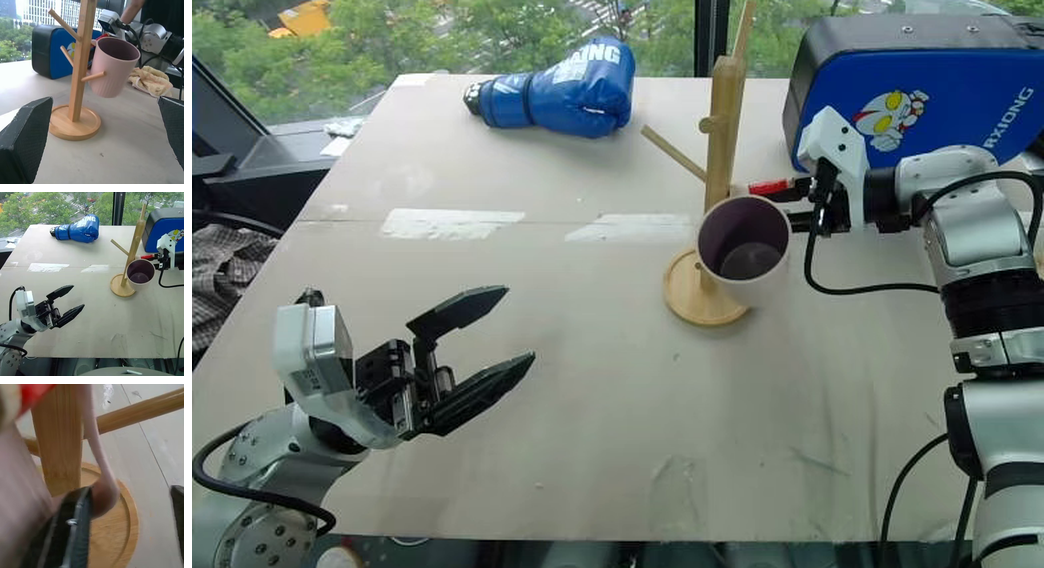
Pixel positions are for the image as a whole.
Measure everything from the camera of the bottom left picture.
Is it more than 400 mm from the camera to the spot at pixel [138, 492]? Write 1 for yes and 0 for no.
0
Tell me the distance from the viewpoint to the spot at pixel [144, 472].
About 224 mm from the camera.
Could you check which is nearer to the camera, the spot at pixel [146, 487] or the spot at pixel [80, 513]?
The spot at pixel [80, 513], it seems.
Please tell me the depth of the spot at pixel [180, 447] as seen from the camera.
The spot at pixel [180, 447] sits about 235 mm away.
Along the viewing direction, how far away is the spot at pixel [133, 503]?
Depth: 205 mm.
So how far away from us is the spot at pixel [142, 502] in this picture?
That's 205 mm.
Tell me the distance between the spot at pixel [133, 503] and the spot at pixel [146, 487].
About 22 mm.
